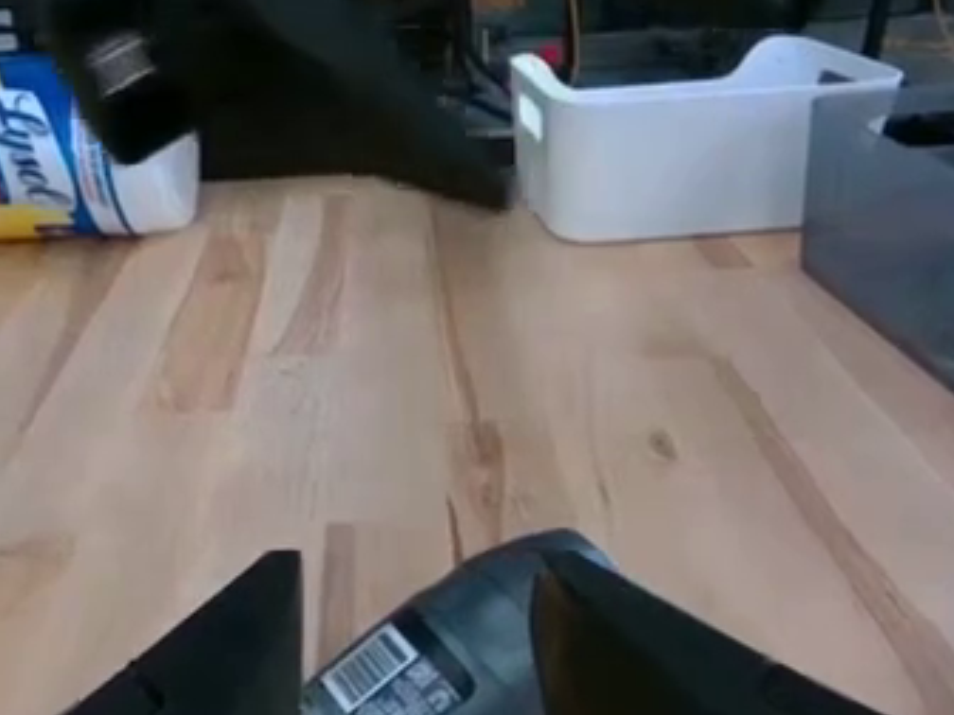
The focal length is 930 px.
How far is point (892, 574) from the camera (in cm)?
28.8
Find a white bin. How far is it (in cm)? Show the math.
Location: (665, 160)
Edges: (706, 79), (716, 232)
Span in the image = sqrt((716 - 706)**2 + (232 - 79)**2) = 153 px
Physical span ~ 8.4 cm
Depth = focal length * physical span / span in the image = 930 * 8.4 / 153 = 51.1 cm
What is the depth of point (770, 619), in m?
0.274
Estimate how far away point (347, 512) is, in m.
0.331
